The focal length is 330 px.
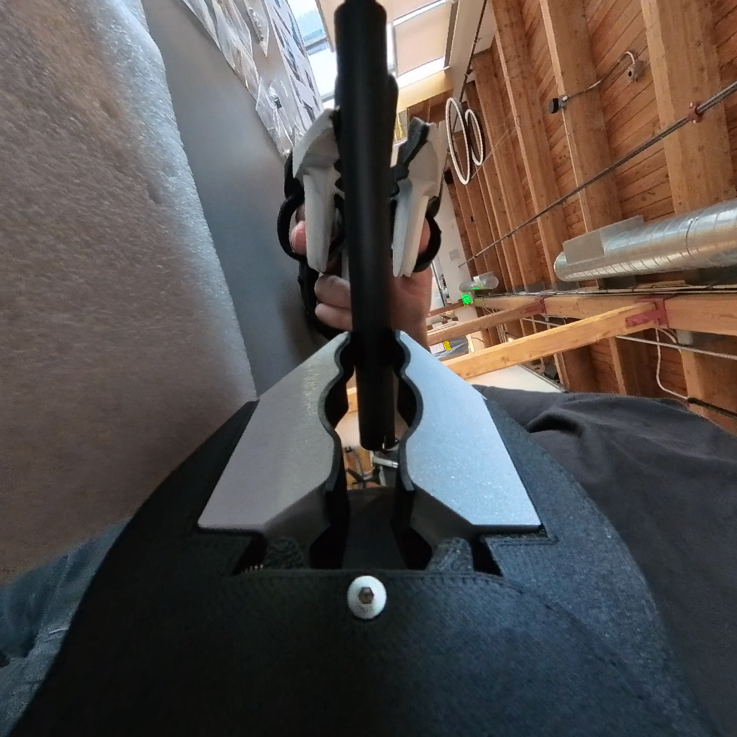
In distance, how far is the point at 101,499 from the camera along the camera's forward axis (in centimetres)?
6.9

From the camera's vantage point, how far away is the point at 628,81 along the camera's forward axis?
282.2 centimetres

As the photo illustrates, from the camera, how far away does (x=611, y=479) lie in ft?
0.73

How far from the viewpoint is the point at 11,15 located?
0.08 metres

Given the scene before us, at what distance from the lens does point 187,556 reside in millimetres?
60

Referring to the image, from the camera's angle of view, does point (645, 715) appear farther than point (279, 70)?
No

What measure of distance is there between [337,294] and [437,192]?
0.272 ft

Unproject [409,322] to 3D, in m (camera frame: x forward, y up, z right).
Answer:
(0.265, 0.038, 0.034)

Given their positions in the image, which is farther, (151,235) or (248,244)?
(248,244)

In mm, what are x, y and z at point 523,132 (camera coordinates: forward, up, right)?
(4395, 3182, 2108)

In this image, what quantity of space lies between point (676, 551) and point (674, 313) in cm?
302.3

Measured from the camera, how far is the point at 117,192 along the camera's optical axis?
97mm

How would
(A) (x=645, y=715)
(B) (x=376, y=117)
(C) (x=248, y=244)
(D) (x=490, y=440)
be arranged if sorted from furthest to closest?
(C) (x=248, y=244) > (B) (x=376, y=117) > (D) (x=490, y=440) > (A) (x=645, y=715)

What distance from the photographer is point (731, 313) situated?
190.9 cm

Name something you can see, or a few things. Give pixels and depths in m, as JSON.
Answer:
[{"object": "black screwdriver handle", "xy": [368, 244], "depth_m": 0.116}]

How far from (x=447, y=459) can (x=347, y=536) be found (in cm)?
18.8

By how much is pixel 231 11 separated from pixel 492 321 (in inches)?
195.74

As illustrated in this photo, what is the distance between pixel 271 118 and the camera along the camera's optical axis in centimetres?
29.1
